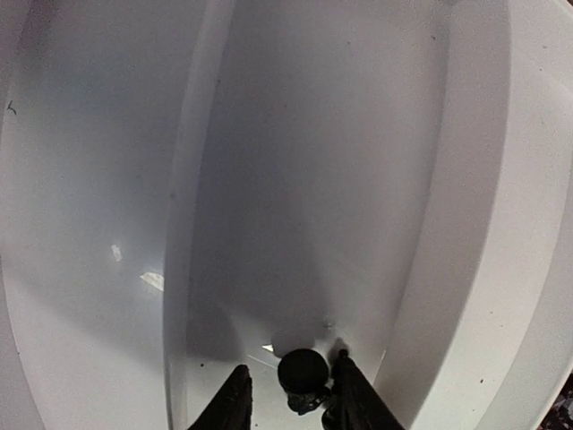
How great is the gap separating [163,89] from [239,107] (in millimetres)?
24

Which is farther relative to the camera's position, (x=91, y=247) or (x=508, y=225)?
(x=508, y=225)

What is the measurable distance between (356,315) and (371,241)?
0.092 ft

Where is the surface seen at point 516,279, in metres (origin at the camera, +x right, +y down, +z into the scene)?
(0.110, 0.028, 0.120)

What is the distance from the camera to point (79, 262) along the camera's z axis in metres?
0.083

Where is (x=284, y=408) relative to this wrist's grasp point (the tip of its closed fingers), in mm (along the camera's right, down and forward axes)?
(-6, 23, 16)

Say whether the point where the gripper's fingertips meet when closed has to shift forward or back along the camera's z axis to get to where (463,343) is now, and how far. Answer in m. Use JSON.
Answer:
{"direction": "forward", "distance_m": 0.028}

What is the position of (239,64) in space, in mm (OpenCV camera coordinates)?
(-17, -47, 81)

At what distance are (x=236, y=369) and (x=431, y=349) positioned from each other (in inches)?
2.64

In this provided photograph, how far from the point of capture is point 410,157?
96 mm

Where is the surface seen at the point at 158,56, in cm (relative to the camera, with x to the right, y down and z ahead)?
(-4.1, -5.0, 7.5)

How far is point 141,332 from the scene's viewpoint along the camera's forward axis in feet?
0.300

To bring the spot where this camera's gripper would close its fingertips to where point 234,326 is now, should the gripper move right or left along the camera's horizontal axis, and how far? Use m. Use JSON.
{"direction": "left", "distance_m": 0.022}

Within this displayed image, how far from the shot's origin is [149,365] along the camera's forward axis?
95mm

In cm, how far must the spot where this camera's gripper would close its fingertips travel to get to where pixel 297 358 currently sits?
0.8

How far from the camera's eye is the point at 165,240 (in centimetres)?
8.7

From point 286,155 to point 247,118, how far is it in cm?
1.6

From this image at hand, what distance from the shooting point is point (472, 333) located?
0.121m

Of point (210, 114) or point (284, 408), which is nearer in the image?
point (210, 114)

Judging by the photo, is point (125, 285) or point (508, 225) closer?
point (125, 285)

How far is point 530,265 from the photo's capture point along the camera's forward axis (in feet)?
0.396

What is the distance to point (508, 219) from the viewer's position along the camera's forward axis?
111 millimetres

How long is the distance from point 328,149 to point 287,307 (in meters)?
0.053

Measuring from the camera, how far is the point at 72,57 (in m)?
0.068
